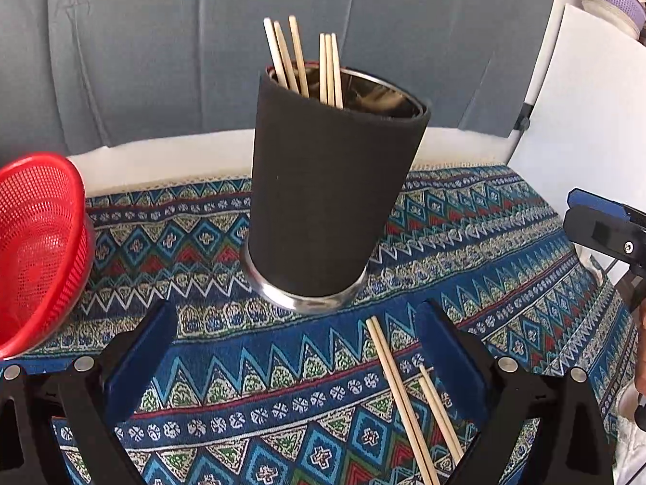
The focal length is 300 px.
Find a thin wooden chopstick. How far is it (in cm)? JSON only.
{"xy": [302, 68], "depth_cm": 19.0}
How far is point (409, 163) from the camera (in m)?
0.173
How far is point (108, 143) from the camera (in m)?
0.356
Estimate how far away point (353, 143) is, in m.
0.140
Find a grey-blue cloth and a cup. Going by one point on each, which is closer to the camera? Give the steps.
Grey-blue cloth: at (104, 25), depth ~ 24.5 cm
Cup: at (329, 168), depth ~ 15.2 cm
Comparison: 15.2 < 24.5
Answer: cup
